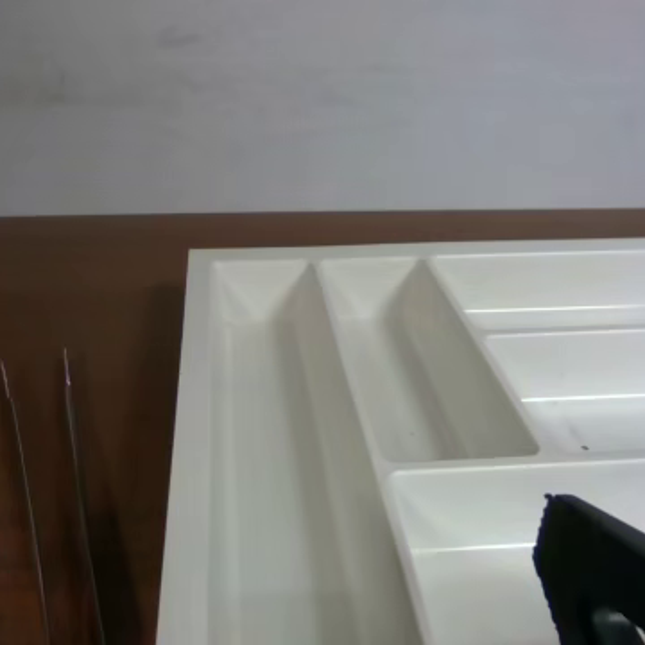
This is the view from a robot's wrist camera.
Question: How far is the white tray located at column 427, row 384 laterally from where the fingertips are? In mm, please. Leave out the unit. Use signs: + is right.
Answer: 103

Question: For pointing straight at the thin metal utensil located at column 36, row 545, is the needed shift up or down in the camera frame?
Answer: down

Question: Must the jaws be moved left so they line up with the thin metal utensil located at column 36, row 545?
Answer: Yes.

